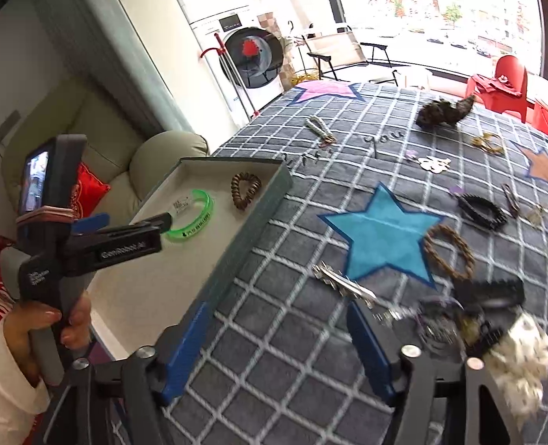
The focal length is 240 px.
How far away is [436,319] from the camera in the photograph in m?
0.150

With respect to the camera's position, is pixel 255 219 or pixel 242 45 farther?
pixel 242 45

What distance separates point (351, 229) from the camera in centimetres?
23.7

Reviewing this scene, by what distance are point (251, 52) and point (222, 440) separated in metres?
1.882

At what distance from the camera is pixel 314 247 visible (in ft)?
0.776

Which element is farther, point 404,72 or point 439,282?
point 404,72

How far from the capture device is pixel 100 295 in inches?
11.12

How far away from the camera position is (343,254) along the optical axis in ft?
0.728

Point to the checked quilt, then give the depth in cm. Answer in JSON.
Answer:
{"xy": [284, 367], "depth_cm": 17.2}

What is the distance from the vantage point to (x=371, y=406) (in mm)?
130

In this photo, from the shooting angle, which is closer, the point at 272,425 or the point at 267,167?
the point at 272,425

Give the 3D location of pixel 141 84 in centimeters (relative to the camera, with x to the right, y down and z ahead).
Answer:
(-51.0, -54.8, 72.5)

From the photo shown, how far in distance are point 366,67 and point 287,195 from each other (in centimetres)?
159.2

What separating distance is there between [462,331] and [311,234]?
0.174m

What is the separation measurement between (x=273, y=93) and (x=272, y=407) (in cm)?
207.7

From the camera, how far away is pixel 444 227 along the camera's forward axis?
197 mm

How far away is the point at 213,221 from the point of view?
30.1 centimetres

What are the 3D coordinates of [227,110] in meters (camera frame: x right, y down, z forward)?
(-0.256, -0.621, 1.226)
